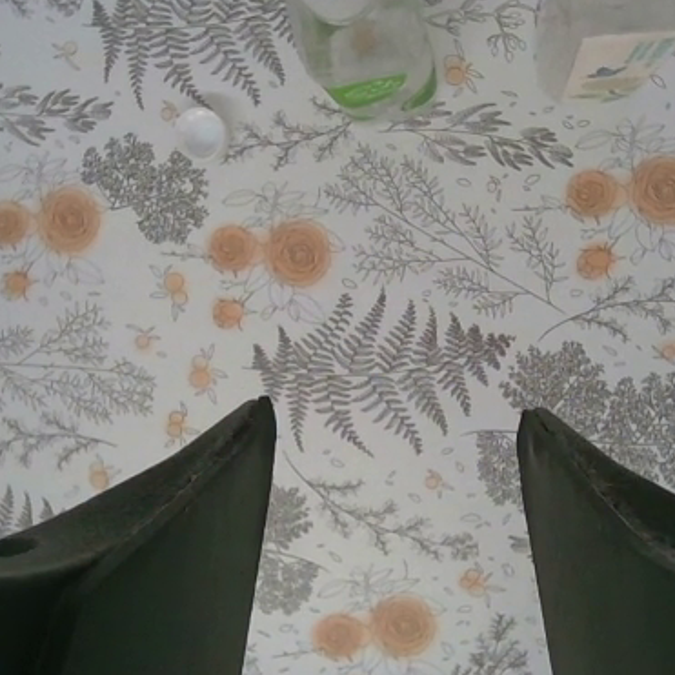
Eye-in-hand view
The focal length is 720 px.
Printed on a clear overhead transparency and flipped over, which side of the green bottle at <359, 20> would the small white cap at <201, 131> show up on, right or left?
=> right
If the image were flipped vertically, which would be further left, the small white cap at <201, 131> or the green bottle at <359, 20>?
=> the small white cap
